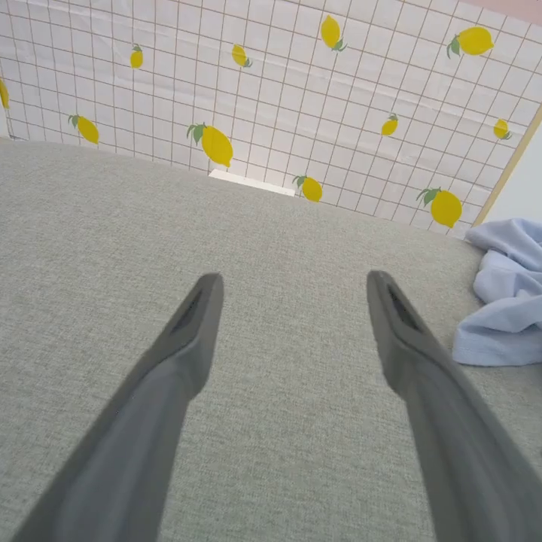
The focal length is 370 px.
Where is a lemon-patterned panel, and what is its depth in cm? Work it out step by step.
Pixel: (268, 89)
Opposite edges: (8, 118), (536, 118)
Size in pixels = 536 − 8 = 528 px
Physical size ≈ 127.4 cm
Depth = focal length × physical size / size in pixels = 370 × 127.4 / 528 = 89.3 cm
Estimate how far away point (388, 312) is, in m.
0.088
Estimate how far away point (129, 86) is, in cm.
85.6
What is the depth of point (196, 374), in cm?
8.1
